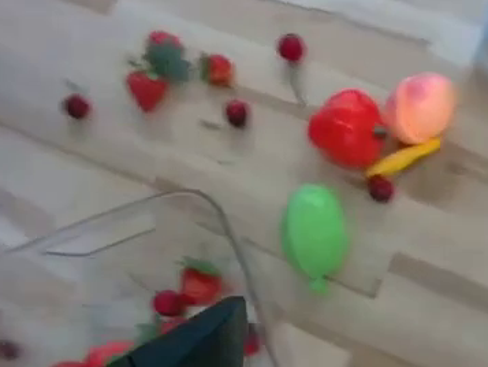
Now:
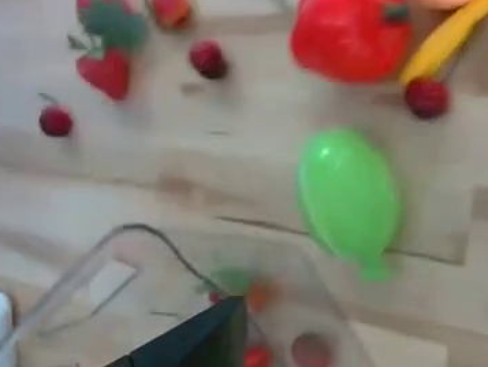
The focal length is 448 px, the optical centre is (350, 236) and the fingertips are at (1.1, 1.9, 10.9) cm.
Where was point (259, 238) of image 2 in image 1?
[234, 244]
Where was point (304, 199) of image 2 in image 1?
[291, 221]
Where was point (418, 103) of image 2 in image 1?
[379, 189]
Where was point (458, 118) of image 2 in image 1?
[395, 207]
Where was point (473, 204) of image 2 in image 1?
[391, 262]
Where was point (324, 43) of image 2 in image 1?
[334, 134]
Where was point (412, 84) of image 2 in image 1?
[374, 177]
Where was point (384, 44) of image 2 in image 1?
[368, 149]
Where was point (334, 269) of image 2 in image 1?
[283, 280]
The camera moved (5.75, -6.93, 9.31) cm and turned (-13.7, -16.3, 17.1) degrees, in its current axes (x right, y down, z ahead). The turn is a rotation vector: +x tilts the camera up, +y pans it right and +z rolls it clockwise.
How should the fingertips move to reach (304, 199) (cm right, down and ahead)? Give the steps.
Match in image 1: (291, 221)
Lens distortion: small
With the camera's turn undone = (291, 221) rotated by (13.7, 16.3, -17.1) degrees = (400, 111)
Disparity in x = 400 - 304 = 96 px
Pixels from centre = 400 - 350 = 50 px
Depth = (focal length * move right - pixels from centre * move ahead) / disparity = (448 * 5.75 - 50 * 9.31) / 96 = (2576 - 465.5) / 96 = 2110.5 / 96 = 22.0 cm
Right of the camera = (x - centre x) * depth / focal length = (304 - 350) * 22.0 / 448 = -2.3 cm
Down from the camera = (y - centre y) * depth / focal length = (199 - 236) * 22.0 / 448 = -1.8 cm
From the fingertips = (right, down, depth) - fingertips = (-2.3, -1.8, 22.0) - (1.1, 1.9, 10.9) = (-3.4, -3.7, 11.1) cm
If I closed now, would that point be between the fingertips? no
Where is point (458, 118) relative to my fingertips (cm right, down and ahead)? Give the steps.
Match in image 1: (395, 207)
Lens distortion: small
With the camera's turn undone = (395, 207) rotated by (13.7, 16.3, -17.1) degrees = (506, 56)
Disparity in y = 56 - 118 = -62 px
Pixels from centre = 56 - 236 = -180 px
Depth = (focal length * move down - pixels from centre * move ahead) / disparity = (448 * (-6.93) - (-180) * 9.31) / (-62) = (-3104.64 - (-1675.8)) / (-62) = -1428.84 / (-62) = 23.0 cm
Right of the camera = (x - centre x) * depth / focal length = (458 - 350) * 23.0 / 448 = 5.5 cm
Down from the camera = (y - centre y) * depth / focal length = (118 - 236) * 23.0 / 448 = -6.1 cm
From the fingertips = (right, down, depth) - fingertips = (5.5, -6.1, 23.0) - (1.1, 1.9, 10.9) = (4.4, -8.0, 12.1) cm
If I closed now, would that point be between the fingertips? no
